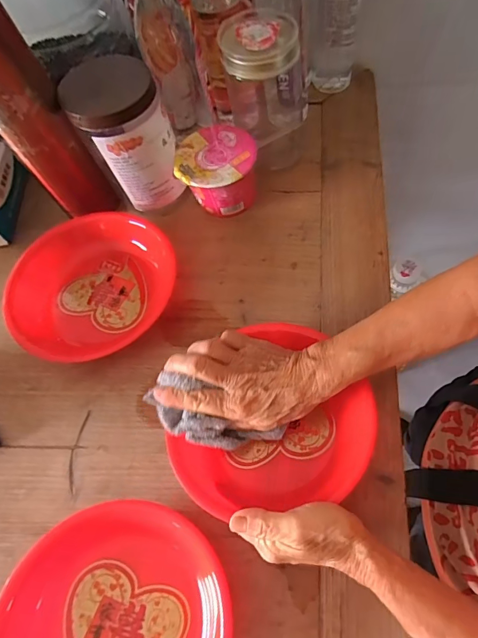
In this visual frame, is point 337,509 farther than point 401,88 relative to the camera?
No

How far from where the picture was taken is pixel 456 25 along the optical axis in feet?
1.82

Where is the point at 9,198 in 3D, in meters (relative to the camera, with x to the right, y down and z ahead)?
(-0.292, -0.156, 0.571)

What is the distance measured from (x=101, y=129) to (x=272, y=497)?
39.9 cm

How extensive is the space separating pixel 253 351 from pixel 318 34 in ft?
1.54

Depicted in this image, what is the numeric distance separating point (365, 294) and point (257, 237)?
0.15 m

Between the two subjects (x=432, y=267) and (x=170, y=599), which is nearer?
(x=170, y=599)

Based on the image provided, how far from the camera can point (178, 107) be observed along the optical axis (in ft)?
1.71

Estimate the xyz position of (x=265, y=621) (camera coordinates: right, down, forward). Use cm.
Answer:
(2.5, 26.1, 33.3)

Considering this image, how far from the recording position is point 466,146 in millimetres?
774

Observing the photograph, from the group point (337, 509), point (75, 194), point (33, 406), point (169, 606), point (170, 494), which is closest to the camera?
point (337, 509)

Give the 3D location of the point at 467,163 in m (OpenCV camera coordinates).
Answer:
(0.502, -0.337, 0.807)

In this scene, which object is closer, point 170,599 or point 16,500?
point 170,599

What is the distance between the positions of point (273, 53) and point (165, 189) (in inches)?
7.69

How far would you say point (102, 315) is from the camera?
0.49 metres

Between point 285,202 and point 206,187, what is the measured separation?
11.0cm

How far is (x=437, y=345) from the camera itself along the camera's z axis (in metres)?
0.33

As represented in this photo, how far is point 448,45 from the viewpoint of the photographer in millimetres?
578

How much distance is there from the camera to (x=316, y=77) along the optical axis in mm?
594

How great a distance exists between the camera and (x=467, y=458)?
0.35 metres

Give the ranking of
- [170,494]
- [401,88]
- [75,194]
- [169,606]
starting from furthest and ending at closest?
1. [401,88]
2. [75,194]
3. [170,494]
4. [169,606]

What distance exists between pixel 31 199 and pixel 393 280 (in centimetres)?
68.1

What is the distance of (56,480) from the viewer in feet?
1.38
